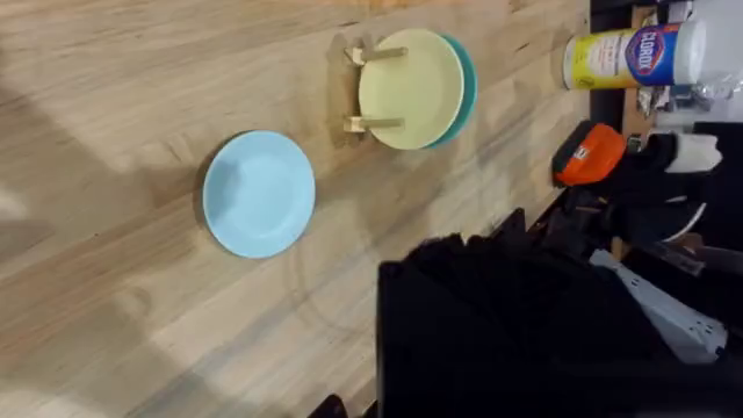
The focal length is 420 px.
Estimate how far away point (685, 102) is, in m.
2.03
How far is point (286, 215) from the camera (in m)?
0.41
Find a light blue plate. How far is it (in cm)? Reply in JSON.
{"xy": [259, 181], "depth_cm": 38.0}
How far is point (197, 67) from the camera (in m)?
0.33
